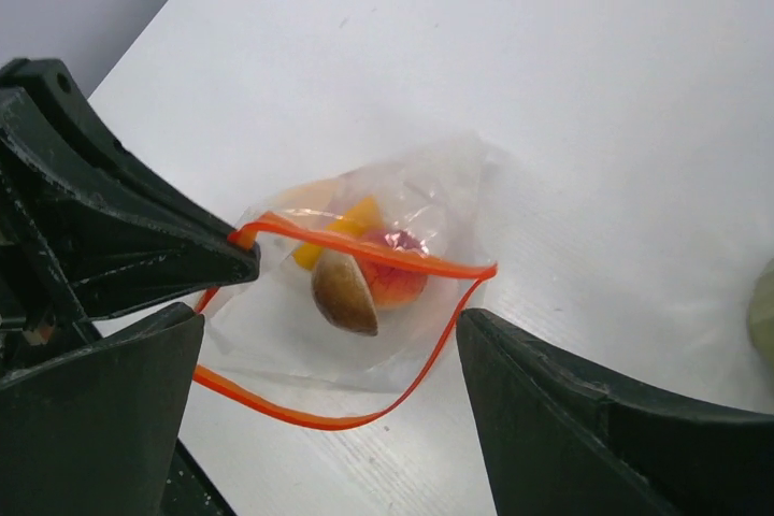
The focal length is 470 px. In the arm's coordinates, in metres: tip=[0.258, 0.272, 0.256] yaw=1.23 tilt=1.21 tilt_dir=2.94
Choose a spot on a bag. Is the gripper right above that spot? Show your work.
Bag: pixel (420, 204)
Where the gripper would land: (438, 367)
Offset right in the picture ~ -0.007 m
Offset up in the picture ~ 0.143 m
Picture right, in the arm's axes = (cos(yaw), sin(yaw)) = (cos(1.23), sin(1.23)) = (0.334, 0.942)
Picture up, in the arm's axes = (-sin(yaw), cos(yaw)) = (-0.942, 0.334)
Move = offset right * picture right + offset up * picture up = -0.007 * (0.334, 0.942) + 0.143 * (-0.942, 0.334) = (-0.137, 0.041) m
New position = tip + move = (0.258, 0.272) + (-0.137, 0.041) = (0.121, 0.313) m
Length of the move = sqrt((-0.137)**2 + 0.041**2) = 0.143 m
Lined up (within 0.02 m)? 0.143 >= 0.02, so no
